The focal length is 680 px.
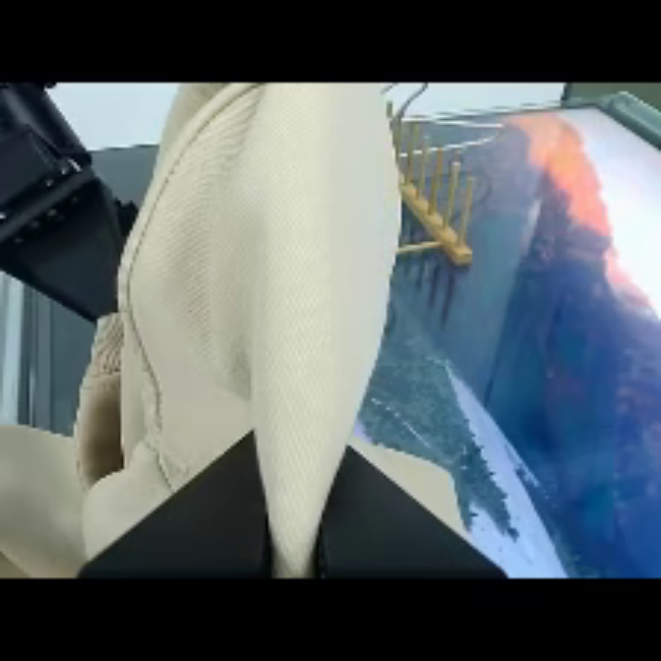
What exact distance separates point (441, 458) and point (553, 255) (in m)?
0.376

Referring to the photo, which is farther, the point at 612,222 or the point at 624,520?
the point at 612,222

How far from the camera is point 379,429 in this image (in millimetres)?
597

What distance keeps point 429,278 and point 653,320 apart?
9.38 inches

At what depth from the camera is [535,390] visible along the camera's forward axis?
636 millimetres

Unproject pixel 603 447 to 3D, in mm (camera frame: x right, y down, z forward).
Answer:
(274, 72, 584)

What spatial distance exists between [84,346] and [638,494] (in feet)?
1.702

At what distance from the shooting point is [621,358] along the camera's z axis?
67.2 centimetres

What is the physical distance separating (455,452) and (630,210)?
531 millimetres

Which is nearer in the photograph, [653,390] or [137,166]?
[653,390]

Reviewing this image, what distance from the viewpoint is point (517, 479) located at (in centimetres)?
55.6

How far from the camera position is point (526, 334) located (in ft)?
2.296

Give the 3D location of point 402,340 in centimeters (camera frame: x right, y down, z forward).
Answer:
(11.9, -2.4, 69.2)

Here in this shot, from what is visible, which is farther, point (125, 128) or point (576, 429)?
point (125, 128)

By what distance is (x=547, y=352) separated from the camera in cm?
67.9

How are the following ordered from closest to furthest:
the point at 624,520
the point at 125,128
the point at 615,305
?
the point at 624,520, the point at 615,305, the point at 125,128

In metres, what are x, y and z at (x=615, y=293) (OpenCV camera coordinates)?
(0.367, -0.078, 0.756)

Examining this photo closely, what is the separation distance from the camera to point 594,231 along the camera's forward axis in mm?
859

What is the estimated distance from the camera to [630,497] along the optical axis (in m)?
0.544

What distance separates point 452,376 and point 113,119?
71.5 centimetres

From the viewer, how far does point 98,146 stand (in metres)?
1.063

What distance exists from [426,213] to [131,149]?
18.55 inches

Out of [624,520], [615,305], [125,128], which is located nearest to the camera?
[624,520]
